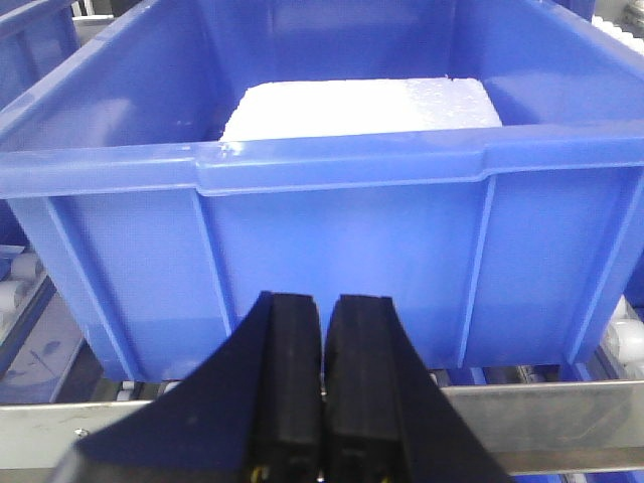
range to point [143, 233]: 24.9 centimetres
nearer item, point [479, 191] vs point [523, 84]: point [479, 191]
camera-to-point [536, 287] distance: 27.8 centimetres
